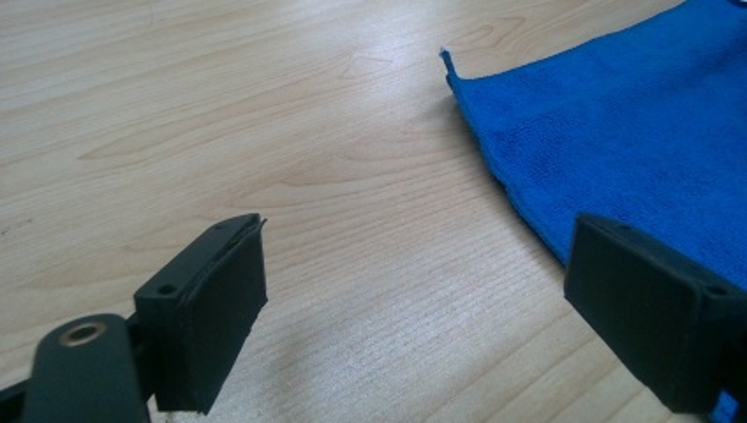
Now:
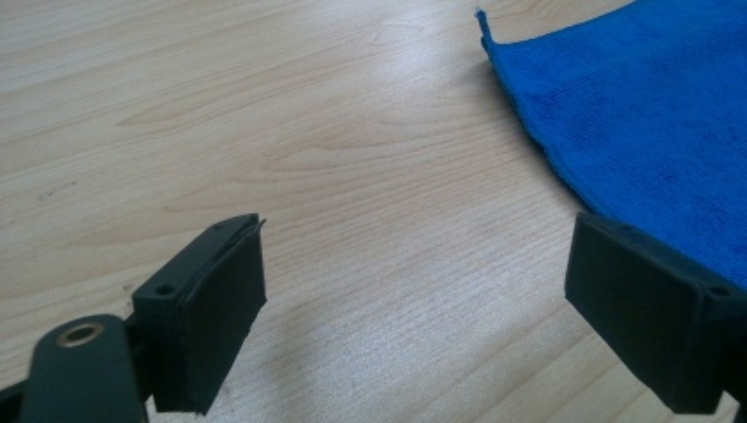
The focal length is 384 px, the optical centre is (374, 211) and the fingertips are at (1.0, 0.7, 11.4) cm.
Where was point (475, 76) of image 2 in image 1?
[440, 111]
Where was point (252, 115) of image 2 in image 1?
[219, 149]
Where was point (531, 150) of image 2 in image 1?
[492, 187]
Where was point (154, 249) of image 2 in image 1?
[112, 291]
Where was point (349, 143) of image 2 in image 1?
[315, 179]
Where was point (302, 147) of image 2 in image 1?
[268, 183]
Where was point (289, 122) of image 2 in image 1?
[256, 157]
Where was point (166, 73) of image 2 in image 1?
[132, 104]
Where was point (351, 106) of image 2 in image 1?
[319, 141]
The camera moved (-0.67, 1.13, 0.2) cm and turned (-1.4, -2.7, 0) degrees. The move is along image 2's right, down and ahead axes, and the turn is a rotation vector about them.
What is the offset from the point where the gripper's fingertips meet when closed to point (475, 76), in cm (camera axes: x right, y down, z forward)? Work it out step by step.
Same point in image 1: (440, 111)
Lens distortion: small
With the camera's turn undone = (440, 111) rotated by (1.4, 2.7, 0) degrees = (459, 100)
Disparity in y = 100 - 76 = 24 px
Pixels from centre = 100 - 211 = -111 px
Depth = (focal length * move down - pixels from centre * move ahead) / disparity = (384 * 1.13 - (-111) * 0.2) / 24 = (433.92 - (-22.2)) / 24 = 456.12 / 24 = 19.0 cm
Right of the camera = (x - centre x) * depth / focal length = (475 - 374) * 19.0 / 384 = 5.0 cm
Down from the camera = (y - centre y) * depth / focal length = (76 - 211) * 19.0 / 384 = -6.7 cm
Offset = (right, down, depth) - fingertips = (5.0, -6.7, 19.0) - (1.0, 0.7, 11.4) = (4.0, -7.4, 7.6) cm
Would the fingertips close on that exact spot? no
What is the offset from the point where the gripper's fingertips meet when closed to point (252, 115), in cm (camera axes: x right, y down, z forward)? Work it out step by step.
Same point in image 1: (219, 149)
Lens distortion: small
With the camera's turn undone = (219, 149) rotated by (1.4, 2.7, 0) degrees = (239, 141)
Disparity in y = 141 - 115 = 26 px
Pixels from centre = 141 - 211 = -70 px
Depth = (focal length * move down - pixels from centre * move ahead) / disparity = (384 * 1.13 - (-70) * 0.2) / 26 = (433.92 - (-14)) / 26 = 447.92 / 26 = 17.2 cm
Right of the camera = (x - centre x) * depth / focal length = (252 - 374) * 17.2 / 384 = -5.5 cm
Down from the camera = (y - centre y) * depth / focal length = (115 - 211) * 17.2 / 384 = -4.3 cm
Offset = (right, down, depth) - fingertips = (-5.5, -4.3, 17.2) - (1.0, 0.7, 11.4) = (-6.5, -5.0, 5.8) cm
Would the fingertips close on that exact spot? no
